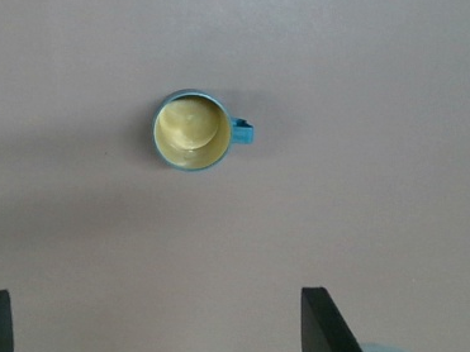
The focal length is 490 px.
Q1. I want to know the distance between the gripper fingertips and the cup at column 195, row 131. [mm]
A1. ~434 millimetres

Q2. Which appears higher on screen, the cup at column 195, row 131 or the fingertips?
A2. the cup at column 195, row 131

